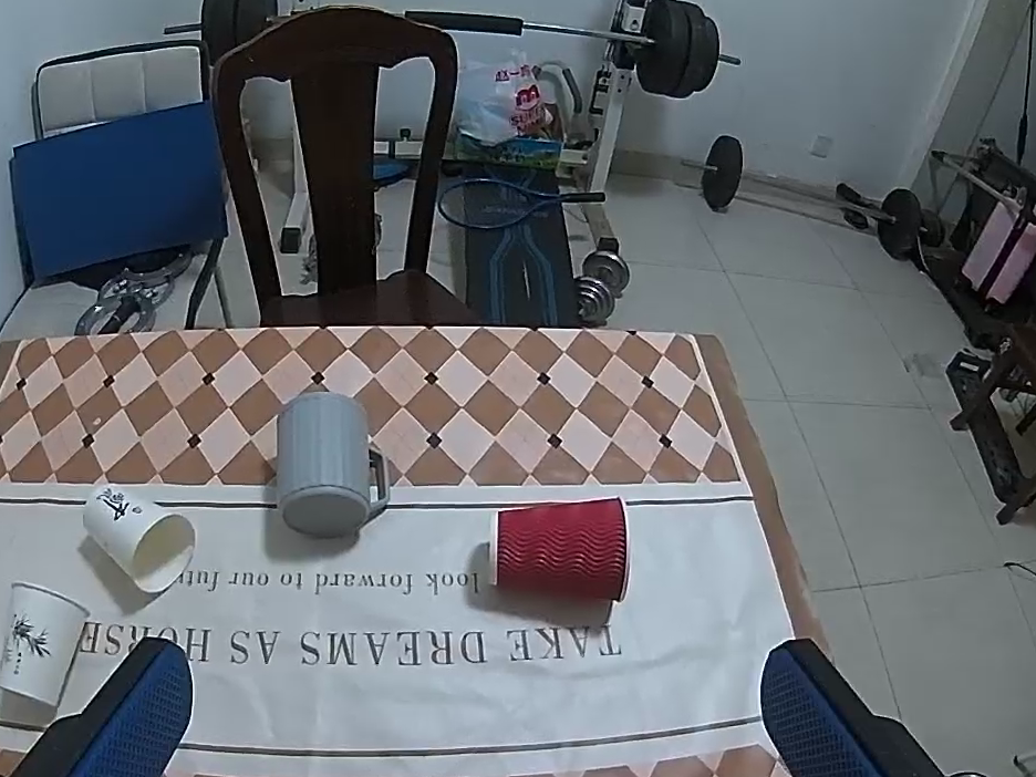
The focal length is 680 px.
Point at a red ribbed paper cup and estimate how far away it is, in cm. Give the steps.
Pixel: (570, 548)
Opposite edges: (491, 549), (627, 549)
Size in the image = 627 - 491 = 136 px
True size ≈ 10.3 cm
Distance = focal length · true size / size in the image = 680 · 10.3 / 136 = 51.5 cm
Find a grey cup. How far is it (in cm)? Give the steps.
Pixel: (330, 468)
Opposite edges: (333, 393), (333, 536)
Size in the image = 536 - 393 = 143 px
True size ≈ 11.9 cm
Distance = focal length · true size / size in the image = 680 · 11.9 / 143 = 56.6 cm
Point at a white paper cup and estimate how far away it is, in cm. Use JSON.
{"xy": [146, 538], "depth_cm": 49.2}
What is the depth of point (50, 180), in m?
1.08
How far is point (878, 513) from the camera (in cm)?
153.4
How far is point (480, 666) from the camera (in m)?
0.51
